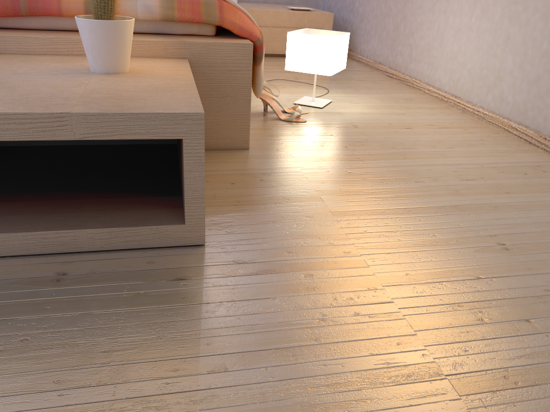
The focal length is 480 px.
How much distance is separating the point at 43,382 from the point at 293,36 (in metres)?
1.82

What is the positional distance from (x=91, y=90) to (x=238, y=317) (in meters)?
0.60

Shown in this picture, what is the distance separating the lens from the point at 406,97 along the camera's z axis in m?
2.59

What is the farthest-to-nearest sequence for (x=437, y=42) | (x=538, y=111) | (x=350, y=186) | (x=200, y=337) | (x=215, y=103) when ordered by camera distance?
(x=437, y=42), (x=538, y=111), (x=215, y=103), (x=350, y=186), (x=200, y=337)

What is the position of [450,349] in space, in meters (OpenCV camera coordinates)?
(0.30, 0.25, 0.81)

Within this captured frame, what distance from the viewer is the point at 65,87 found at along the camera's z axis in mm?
1061

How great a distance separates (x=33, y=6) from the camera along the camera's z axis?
1.42 metres

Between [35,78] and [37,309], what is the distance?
59 centimetres

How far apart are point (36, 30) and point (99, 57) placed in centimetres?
47

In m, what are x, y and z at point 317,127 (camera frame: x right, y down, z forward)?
(0.17, -0.32, 1.97)

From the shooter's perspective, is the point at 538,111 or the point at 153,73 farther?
the point at 538,111

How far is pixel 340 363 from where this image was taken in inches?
30.3

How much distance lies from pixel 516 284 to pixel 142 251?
0.80 metres

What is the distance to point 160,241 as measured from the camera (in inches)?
41.1

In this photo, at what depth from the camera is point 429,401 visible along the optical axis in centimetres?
71

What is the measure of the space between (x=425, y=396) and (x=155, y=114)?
68 centimetres

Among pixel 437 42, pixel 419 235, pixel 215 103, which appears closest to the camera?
pixel 419 235

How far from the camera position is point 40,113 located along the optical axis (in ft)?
2.88

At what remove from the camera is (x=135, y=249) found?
104 cm

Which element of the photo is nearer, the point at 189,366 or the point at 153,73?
the point at 189,366

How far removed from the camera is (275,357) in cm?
77

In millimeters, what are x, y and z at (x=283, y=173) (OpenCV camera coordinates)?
(28, -104, 1499)

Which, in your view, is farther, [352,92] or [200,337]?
[352,92]
